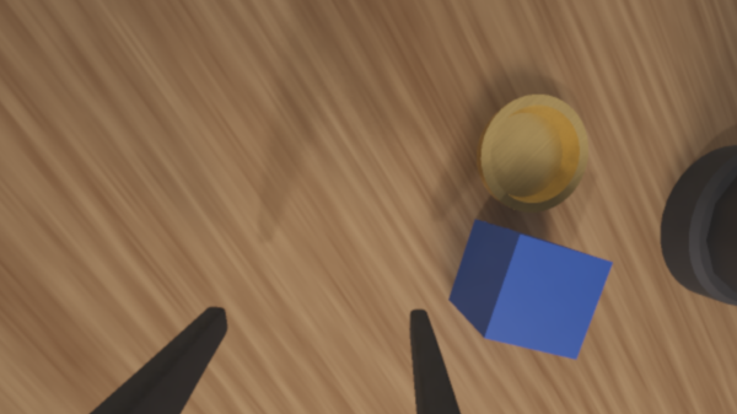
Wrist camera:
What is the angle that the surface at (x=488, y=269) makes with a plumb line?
approximately 0 deg

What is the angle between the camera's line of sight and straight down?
approximately 9 deg

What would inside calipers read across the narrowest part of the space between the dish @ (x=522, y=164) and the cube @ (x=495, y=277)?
approximately 0.01 metres

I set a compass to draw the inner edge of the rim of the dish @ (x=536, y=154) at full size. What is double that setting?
approximately 0.05 metres

